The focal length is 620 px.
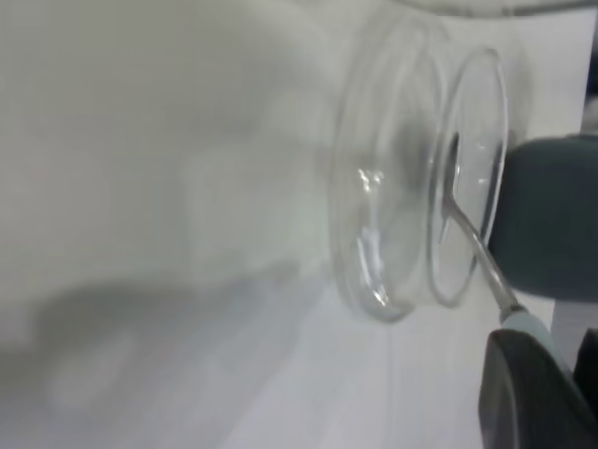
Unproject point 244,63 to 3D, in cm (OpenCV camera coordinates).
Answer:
(-1.1, -3.2, 12.3)

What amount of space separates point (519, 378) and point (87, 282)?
7.2cm

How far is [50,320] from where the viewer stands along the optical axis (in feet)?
0.303

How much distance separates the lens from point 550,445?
0.086 metres

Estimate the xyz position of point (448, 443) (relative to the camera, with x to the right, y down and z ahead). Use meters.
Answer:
(0.084, 0.123, 0.348)

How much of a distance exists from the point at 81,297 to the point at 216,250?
3.3 centimetres

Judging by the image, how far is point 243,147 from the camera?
127 mm

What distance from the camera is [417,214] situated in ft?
0.773

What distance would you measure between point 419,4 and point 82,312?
6.22 inches

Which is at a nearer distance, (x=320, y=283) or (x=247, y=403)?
(x=247, y=403)

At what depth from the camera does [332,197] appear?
16.7cm

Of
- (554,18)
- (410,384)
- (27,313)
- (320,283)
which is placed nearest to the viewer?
(27,313)

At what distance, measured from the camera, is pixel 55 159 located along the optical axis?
0.290 ft

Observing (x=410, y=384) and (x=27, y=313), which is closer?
(x=27, y=313)

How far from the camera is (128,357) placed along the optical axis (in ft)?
0.352

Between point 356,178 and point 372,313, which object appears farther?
point 372,313

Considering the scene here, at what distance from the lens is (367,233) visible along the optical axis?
0.192m

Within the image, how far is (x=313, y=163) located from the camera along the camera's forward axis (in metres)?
0.154

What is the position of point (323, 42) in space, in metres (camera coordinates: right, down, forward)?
(0.006, -0.044, 0.150)

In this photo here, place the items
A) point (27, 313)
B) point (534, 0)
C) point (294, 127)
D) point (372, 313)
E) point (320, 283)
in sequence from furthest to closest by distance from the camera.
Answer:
point (534, 0), point (372, 313), point (320, 283), point (294, 127), point (27, 313)

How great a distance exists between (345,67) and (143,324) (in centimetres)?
8.8

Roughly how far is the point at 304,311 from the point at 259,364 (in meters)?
0.022

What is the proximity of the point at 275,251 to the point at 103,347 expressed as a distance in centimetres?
5.2
